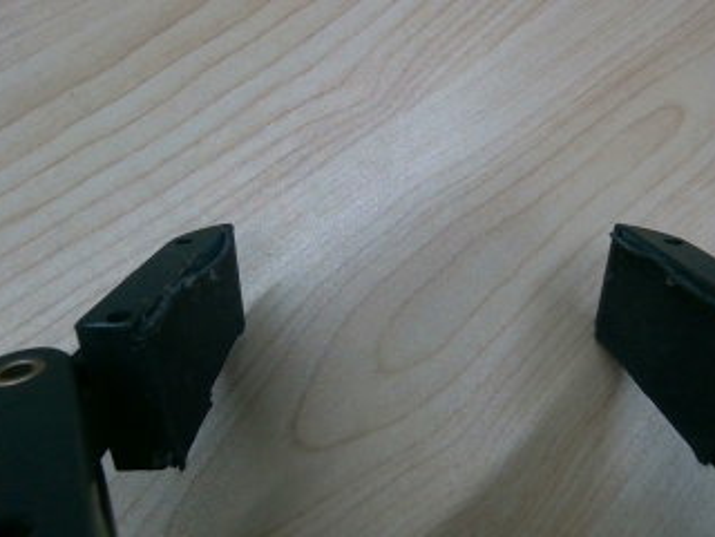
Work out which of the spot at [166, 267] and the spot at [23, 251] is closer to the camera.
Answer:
the spot at [166, 267]
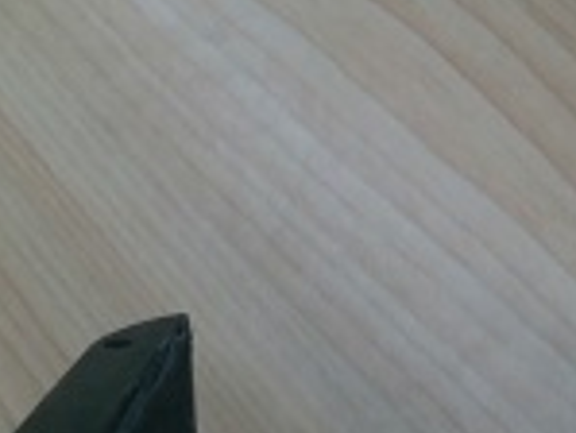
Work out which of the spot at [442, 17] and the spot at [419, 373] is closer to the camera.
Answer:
the spot at [419, 373]
